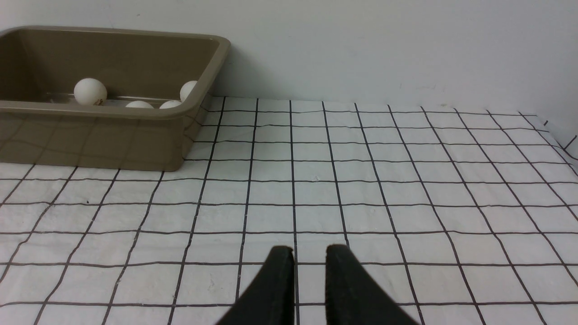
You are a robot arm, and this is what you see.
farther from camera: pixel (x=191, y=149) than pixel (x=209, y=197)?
yes
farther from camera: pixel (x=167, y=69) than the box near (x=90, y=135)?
yes
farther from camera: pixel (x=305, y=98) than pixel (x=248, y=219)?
yes
